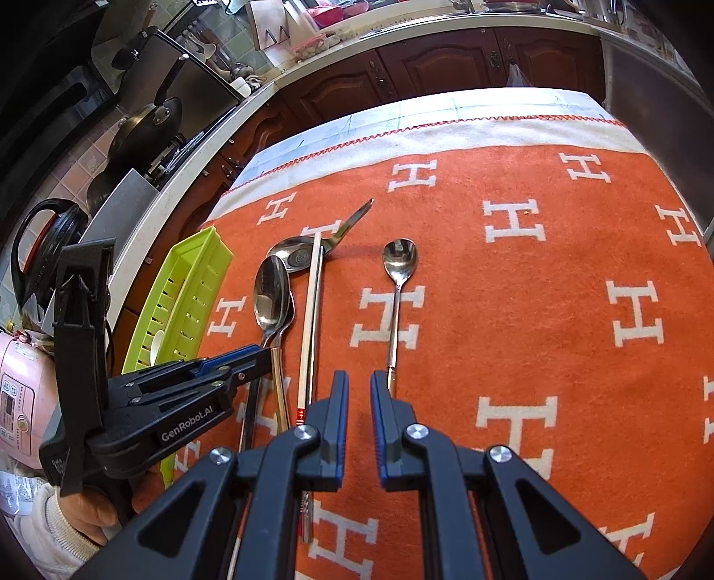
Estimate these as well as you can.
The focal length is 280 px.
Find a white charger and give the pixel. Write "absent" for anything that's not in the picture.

absent

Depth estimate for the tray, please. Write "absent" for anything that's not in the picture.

about 25.5 cm

